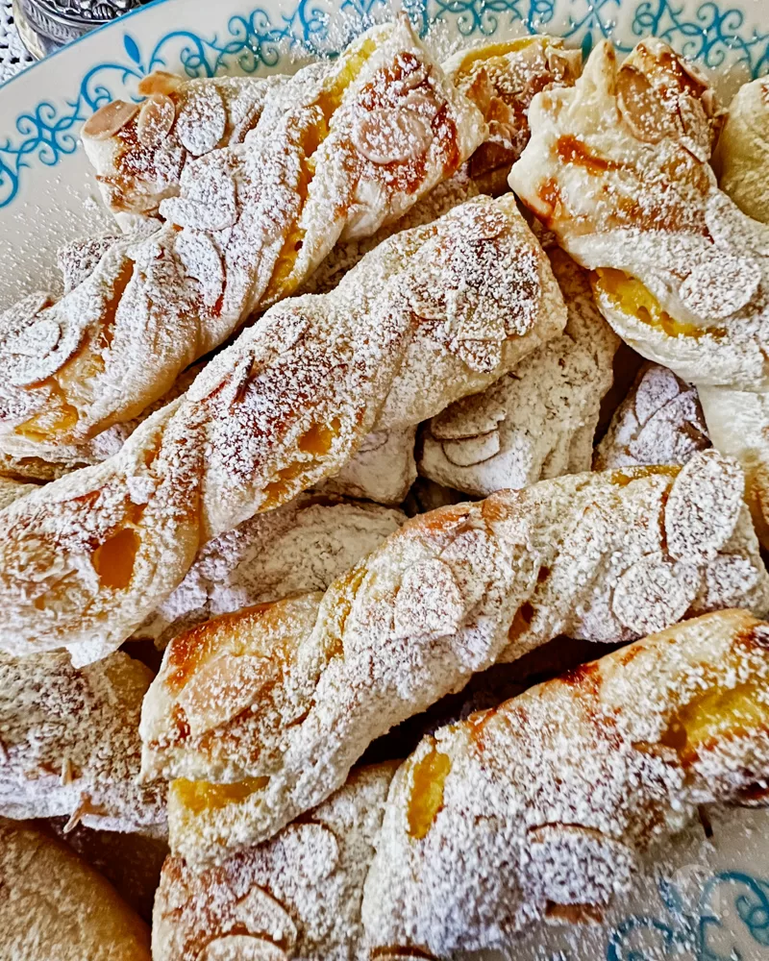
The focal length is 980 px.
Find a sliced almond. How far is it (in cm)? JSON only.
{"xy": [704, 506], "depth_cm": 15.9}
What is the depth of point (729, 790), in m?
0.152
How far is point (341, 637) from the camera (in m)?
0.163
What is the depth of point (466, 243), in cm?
16.8
